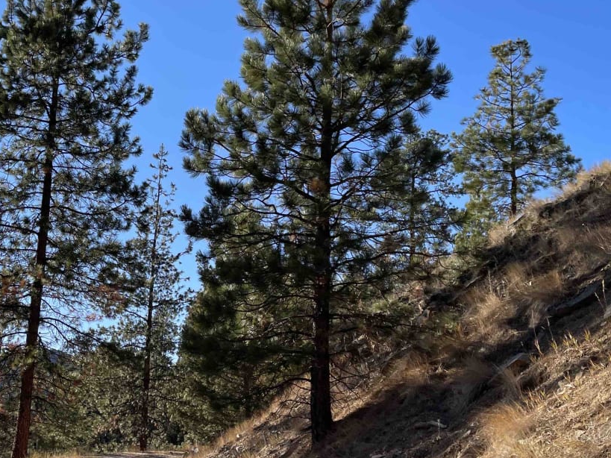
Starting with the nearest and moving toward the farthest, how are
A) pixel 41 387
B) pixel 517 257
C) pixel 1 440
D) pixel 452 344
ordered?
pixel 452 344 → pixel 517 257 → pixel 41 387 → pixel 1 440

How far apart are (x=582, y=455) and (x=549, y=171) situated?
76.6 feet

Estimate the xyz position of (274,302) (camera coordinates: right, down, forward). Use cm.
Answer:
(-66, 149, 1166)

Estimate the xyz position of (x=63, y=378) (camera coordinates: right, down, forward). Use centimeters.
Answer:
(-687, 426, 1550)

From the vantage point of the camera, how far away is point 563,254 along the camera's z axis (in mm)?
12049

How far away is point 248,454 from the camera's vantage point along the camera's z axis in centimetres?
1547

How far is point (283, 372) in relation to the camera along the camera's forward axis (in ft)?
39.9

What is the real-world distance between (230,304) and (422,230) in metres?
4.01

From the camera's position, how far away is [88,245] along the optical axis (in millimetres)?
15741

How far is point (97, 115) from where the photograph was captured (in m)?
16.7

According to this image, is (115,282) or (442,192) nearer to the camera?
(442,192)

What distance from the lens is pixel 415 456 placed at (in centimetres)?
829

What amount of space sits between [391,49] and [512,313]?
555 centimetres

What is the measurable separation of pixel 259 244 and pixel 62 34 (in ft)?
31.5

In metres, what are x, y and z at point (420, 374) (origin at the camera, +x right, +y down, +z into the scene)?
(2.15, 2.82, 11.51)

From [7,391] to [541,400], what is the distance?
14.2 m

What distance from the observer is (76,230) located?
52.0 ft

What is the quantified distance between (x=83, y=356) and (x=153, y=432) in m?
27.5

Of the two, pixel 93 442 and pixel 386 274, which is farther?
pixel 93 442

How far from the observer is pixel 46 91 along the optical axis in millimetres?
16390

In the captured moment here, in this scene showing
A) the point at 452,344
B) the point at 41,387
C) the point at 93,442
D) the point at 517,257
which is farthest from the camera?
the point at 93,442

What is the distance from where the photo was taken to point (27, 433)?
1453 cm
